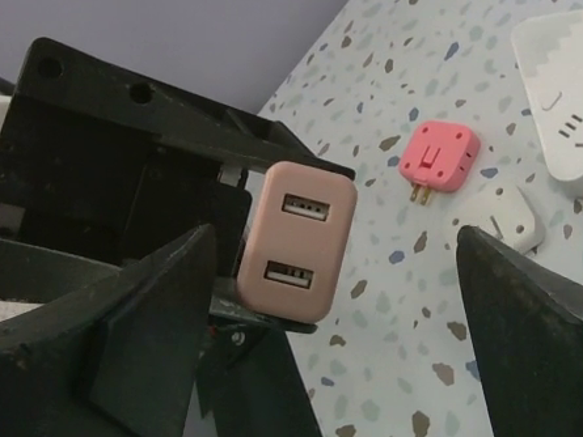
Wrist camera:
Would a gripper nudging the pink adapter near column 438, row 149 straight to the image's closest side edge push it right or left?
Right.
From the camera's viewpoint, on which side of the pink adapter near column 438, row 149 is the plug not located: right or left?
Right.
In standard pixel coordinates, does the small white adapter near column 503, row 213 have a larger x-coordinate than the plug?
Yes.
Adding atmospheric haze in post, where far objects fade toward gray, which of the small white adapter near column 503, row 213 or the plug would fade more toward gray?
The small white adapter.
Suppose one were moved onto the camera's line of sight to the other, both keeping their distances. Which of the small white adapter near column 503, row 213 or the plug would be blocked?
The small white adapter.
